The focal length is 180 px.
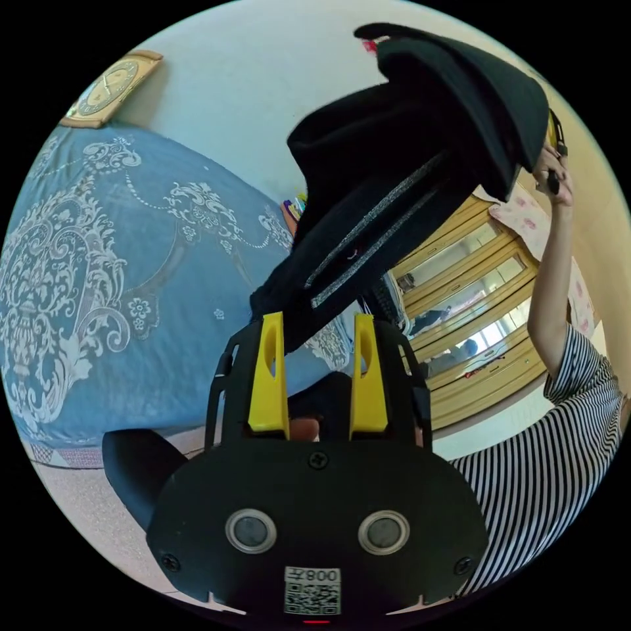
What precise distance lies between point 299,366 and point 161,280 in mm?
326

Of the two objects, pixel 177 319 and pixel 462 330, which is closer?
pixel 177 319

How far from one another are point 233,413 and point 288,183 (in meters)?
1.07

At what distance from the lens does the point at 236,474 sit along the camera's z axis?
0.04 metres

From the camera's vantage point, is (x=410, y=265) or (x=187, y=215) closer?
(x=187, y=215)

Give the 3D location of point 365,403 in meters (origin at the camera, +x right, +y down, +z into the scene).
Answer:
(0.019, 0.033, 0.069)

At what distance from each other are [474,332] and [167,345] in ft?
5.34

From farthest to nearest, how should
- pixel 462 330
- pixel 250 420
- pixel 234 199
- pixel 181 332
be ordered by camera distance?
pixel 462 330 > pixel 234 199 > pixel 181 332 > pixel 250 420

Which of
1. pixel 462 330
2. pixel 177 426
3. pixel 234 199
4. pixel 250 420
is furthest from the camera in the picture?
pixel 462 330

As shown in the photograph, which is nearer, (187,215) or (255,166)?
(187,215)

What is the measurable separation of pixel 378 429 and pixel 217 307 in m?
0.34

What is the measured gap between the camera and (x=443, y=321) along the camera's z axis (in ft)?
3.99

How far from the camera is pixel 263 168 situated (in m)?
0.68

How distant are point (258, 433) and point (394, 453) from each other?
49mm

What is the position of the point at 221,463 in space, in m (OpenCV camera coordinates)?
(-0.030, 0.045, 0.043)

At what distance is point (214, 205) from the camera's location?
0.44m

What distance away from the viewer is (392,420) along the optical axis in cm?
6.2

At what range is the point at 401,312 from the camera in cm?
93.8

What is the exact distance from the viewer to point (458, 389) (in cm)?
108.6

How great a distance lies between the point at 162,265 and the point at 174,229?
116 mm

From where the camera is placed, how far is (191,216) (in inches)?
13.92

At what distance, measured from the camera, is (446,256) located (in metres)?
1.20

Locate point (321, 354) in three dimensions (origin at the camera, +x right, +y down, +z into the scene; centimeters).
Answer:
(1.1, 9.0, 49.7)
